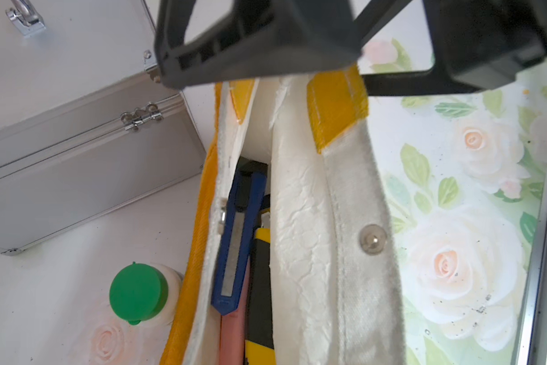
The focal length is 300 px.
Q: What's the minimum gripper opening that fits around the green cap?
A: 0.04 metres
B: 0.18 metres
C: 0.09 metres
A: A: 0.04 metres
